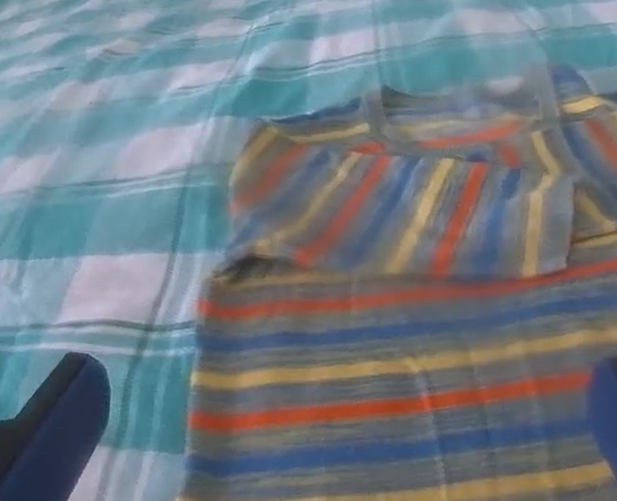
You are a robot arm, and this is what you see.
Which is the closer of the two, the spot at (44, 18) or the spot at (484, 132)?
The spot at (484, 132).

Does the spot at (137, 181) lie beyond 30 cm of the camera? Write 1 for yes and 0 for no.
1

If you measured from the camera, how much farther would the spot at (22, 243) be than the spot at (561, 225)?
About 11.5 cm.

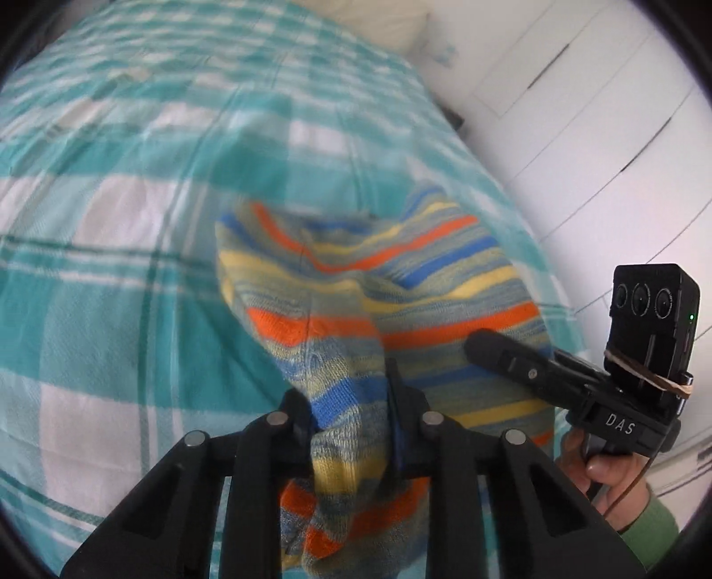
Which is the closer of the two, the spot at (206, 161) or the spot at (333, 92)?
The spot at (206, 161).

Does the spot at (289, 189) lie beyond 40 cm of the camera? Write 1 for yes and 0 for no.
0

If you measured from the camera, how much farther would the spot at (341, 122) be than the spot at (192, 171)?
About 16.8 cm.

